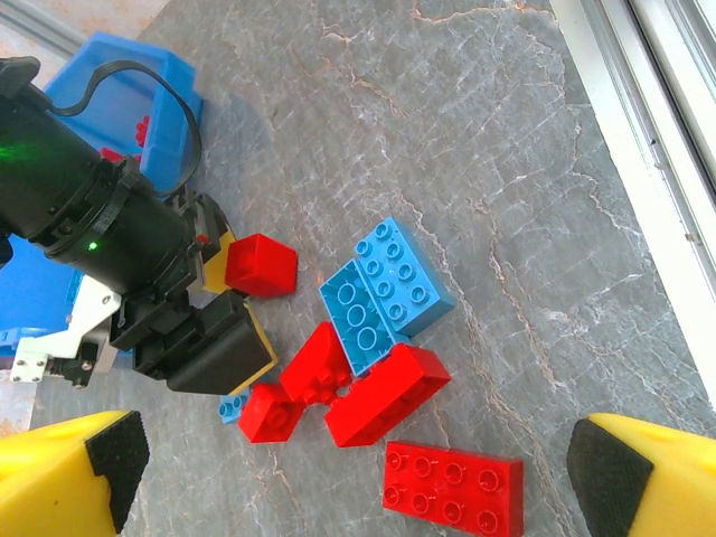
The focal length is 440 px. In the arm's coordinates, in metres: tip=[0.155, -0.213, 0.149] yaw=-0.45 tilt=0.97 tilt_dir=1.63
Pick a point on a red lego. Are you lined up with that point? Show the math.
Red lego: pixel (463, 491)
Where the gripper would land if lowered straight down: (544, 428)
Error right in the picture ≈ -0.034 m
Error up in the picture ≈ -0.026 m
Picture right, in the arm's axes = (cos(yaw), sin(yaw)) = (cos(-0.45), sin(-0.45)) = (0.900, -0.435)
Picture up, in the arm's axes = (-sin(yaw), cos(yaw)) = (0.435, 0.900)
Move = error right * picture right + error up * picture up = -0.034 * (0.900, -0.435) + (-0.026) * (0.435, 0.900) = (-0.042, -0.009) m
New position = tip + move = (0.155, -0.213) + (-0.042, -0.009) = (0.113, -0.222) m
Distance to move = sqrt((-0.042)^2 + (-0.009)^2) = 0.043 m
Lined up (within 0.02 m)? 0.043 >= 0.02, so no
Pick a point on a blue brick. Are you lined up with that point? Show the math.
Blue brick: pixel (408, 290)
Where the gripper would land if lowered straight down: (544, 428)
Error right in the picture ≈ -0.056 m
Error up in the picture ≈ 0.072 m
Picture right, in the arm's axes = (cos(yaw), sin(yaw)) = (cos(-0.45), sin(-0.45)) = (0.900, -0.435)
Picture up, in the arm's axes = (-sin(yaw), cos(yaw)) = (0.435, 0.900)
Move = error right * picture right + error up * picture up = -0.056 * (0.900, -0.435) + 0.072 * (0.435, 0.900) = (-0.019, 0.089) m
New position = tip + move = (0.155, -0.213) + (-0.019, 0.089) = (0.136, -0.124) m
Distance to move = sqrt((-0.019)^2 + 0.089^2) = 0.091 m
Lined up (within 0.02 m)? 0.091 >= 0.02, so no
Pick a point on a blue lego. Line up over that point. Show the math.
Blue lego: pixel (232, 405)
Where the gripper would land if lowered straight down: (544, 428)
Error right in the picture ≈ -0.200 m
Error up in the picture ≈ 0.017 m
Picture right, in the arm's axes = (cos(yaw), sin(yaw)) = (cos(-0.45), sin(-0.45)) = (0.900, -0.435)
Picture up, in the arm's axes = (-sin(yaw), cos(yaw)) = (0.435, 0.900)
Move = error right * picture right + error up * picture up = -0.200 * (0.900, -0.435) + 0.017 * (0.435, 0.900) = (-0.173, 0.102) m
New position = tip + move = (0.155, -0.213) + (-0.173, 0.102) = (-0.018, -0.111) m
Distance to move = sqrt((-0.173)^2 + 0.102^2) = 0.201 m
Lined up to begin with (within 0.02 m)? 0.201 >= 0.02, so no
